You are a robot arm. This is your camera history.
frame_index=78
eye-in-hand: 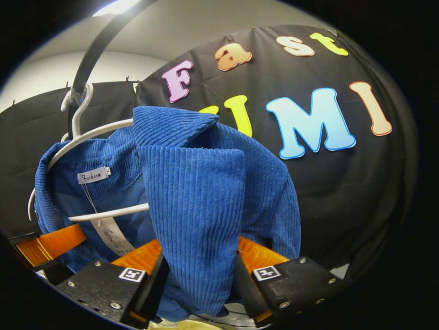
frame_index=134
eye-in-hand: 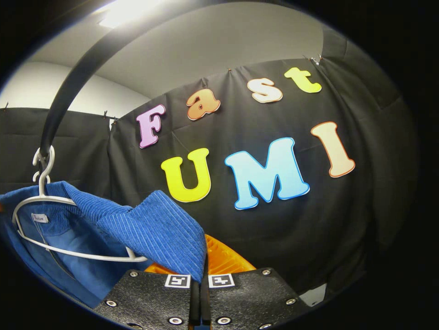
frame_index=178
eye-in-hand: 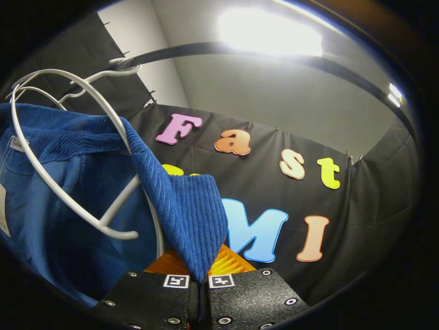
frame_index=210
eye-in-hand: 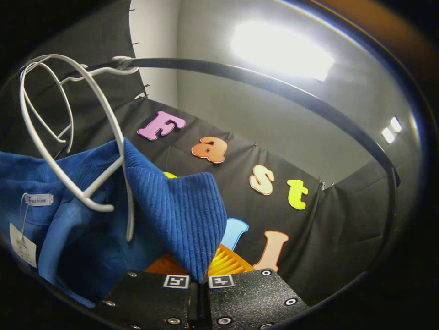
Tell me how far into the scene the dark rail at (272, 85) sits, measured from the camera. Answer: ~113 millimeters.
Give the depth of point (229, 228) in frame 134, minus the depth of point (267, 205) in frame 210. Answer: -175 millimeters.
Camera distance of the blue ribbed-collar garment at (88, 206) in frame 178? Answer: ~117 millimeters.
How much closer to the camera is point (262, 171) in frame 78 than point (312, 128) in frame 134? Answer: 485 millimeters.
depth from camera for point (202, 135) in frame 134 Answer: ~797 millimeters.
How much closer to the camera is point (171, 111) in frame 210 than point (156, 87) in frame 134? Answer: 1077 millimeters.
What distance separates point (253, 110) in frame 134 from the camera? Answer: ~730 millimeters.
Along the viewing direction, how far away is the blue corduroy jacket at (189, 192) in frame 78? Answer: ~86 millimeters.
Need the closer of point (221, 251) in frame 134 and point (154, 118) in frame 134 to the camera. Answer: Point (221, 251) in frame 134.
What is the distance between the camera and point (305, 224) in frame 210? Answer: ~772 millimeters.
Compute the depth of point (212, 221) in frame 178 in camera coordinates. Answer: ~105 millimeters.
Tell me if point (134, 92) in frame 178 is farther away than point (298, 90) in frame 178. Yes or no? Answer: No.
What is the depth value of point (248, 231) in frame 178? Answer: ~599 millimeters.
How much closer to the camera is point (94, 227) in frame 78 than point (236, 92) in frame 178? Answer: 1950 millimeters.
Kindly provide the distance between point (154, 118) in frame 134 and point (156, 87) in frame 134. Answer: ~1890 millimeters.
